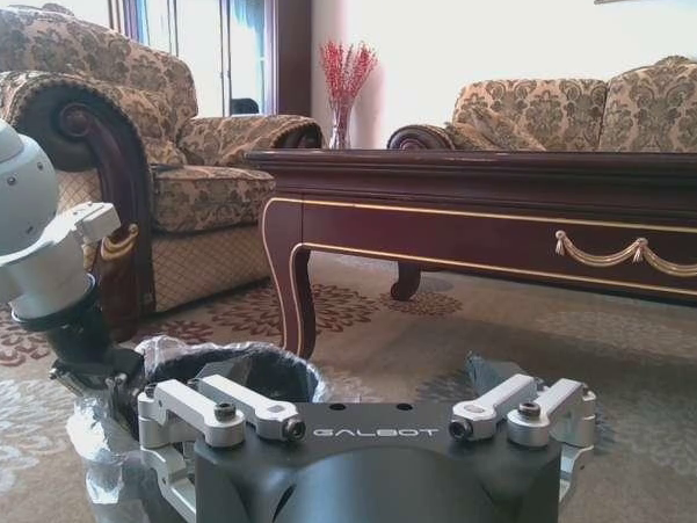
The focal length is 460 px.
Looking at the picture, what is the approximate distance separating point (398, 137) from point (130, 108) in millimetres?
1130

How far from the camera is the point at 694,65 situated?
82.34 inches

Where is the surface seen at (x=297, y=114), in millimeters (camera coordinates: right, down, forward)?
(-360, -1037, 3176)

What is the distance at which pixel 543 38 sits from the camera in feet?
8.386

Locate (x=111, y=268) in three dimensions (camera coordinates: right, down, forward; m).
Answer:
(-0.608, 0.018, 1.148)

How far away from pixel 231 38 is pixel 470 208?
2.903m

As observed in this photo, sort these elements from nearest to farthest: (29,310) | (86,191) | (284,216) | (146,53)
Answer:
1. (29,310)
2. (284,216)
3. (86,191)
4. (146,53)

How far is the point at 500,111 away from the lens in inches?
95.40

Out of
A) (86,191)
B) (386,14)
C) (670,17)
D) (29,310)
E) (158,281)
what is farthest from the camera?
(386,14)

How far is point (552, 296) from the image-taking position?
177.5 centimetres

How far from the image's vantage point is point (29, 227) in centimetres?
32.7

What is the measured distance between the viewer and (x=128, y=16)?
139.34 inches

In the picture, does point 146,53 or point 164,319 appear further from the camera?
point 146,53

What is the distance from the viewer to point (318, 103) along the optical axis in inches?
130.00

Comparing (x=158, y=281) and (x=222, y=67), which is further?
(x=222, y=67)

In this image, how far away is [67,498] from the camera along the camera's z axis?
2.125 ft

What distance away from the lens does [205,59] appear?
330.8 cm

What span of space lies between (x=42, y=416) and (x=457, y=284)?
150.0 centimetres

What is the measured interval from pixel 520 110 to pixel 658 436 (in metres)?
1.920

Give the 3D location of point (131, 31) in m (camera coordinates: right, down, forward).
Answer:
(-1.704, -1.808, 3.489)

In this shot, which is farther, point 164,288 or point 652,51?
point 652,51

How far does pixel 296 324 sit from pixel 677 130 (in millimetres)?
2062

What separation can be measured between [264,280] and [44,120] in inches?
39.59
